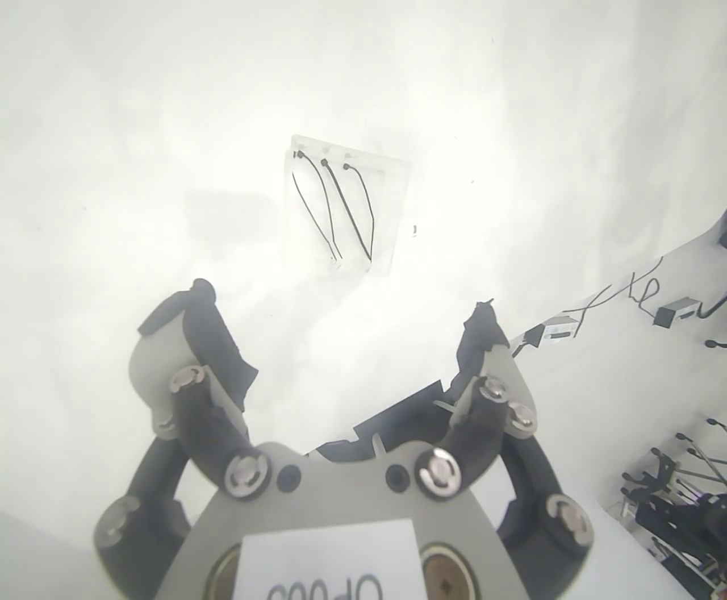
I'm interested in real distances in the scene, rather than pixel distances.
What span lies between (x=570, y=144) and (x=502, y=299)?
0.602 feet

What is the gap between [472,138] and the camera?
24.6 cm

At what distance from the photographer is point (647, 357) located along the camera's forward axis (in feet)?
5.953

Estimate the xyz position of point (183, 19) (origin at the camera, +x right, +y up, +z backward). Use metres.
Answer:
(-0.108, 0.182, -0.165)

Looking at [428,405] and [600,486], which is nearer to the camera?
[428,405]

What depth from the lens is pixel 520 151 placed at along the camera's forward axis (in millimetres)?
265

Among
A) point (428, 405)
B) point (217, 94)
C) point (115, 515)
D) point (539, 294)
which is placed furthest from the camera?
point (428, 405)

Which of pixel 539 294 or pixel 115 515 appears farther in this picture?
pixel 539 294

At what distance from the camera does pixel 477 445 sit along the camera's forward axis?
0.226 ft

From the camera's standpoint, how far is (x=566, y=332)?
139.1 centimetres

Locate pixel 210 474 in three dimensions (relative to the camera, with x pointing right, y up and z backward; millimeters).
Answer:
(-36, -45, -65)

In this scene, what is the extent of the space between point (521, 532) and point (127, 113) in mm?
289

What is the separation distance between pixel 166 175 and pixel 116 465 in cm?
28.6

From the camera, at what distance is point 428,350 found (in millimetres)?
324

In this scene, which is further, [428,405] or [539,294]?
[428,405]

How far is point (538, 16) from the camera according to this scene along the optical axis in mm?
224

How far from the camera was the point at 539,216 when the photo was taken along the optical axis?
30.1cm

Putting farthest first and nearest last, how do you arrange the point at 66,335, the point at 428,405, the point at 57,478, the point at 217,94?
the point at 428,405
the point at 57,478
the point at 66,335
the point at 217,94

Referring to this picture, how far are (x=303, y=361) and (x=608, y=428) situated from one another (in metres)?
2.934

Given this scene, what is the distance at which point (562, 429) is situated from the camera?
1845 millimetres

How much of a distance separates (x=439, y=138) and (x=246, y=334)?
0.263 m

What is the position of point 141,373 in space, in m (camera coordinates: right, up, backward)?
(-0.068, -0.025, -0.083)

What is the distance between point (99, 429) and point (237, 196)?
255mm
